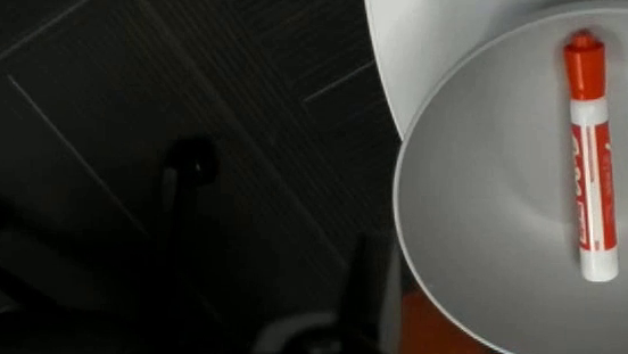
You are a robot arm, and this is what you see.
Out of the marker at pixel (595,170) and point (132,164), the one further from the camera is point (132,164).
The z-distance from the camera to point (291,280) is 1.35m.
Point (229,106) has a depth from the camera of 1.23m.
